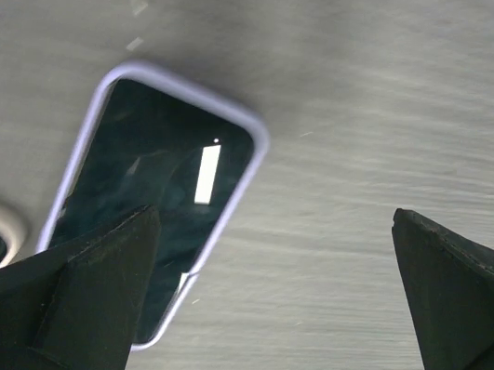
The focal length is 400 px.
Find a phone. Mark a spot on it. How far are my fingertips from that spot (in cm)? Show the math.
Where the fingertips would meet: pixel (273, 218), depth ≈ 14.9 cm
Phone: pixel (170, 148), depth ≈ 18.0 cm
Forward = object depth - fingertip depth = 18.0 - 14.9 = 3.1 cm
Right of the fingertips ≈ -4.7 cm
Down from the fingertips ≈ -2.7 cm
Total distance = √(forward² + right² + down²) = √(3.1² + (-4.7)² + (-2.7)²) = 6.2 cm
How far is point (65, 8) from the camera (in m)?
0.159
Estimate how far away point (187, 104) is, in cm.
17.3
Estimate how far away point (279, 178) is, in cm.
20.9
